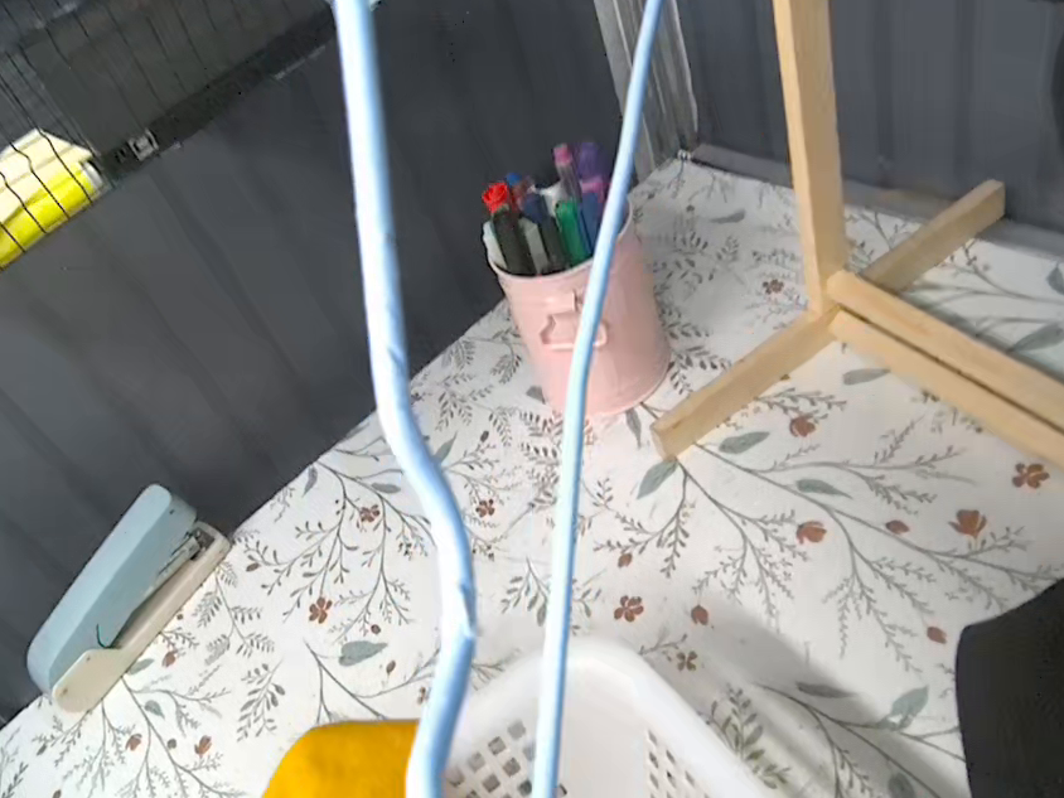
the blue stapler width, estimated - 6.3 cm
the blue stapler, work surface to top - 6.3 cm
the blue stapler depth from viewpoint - 58.6 cm
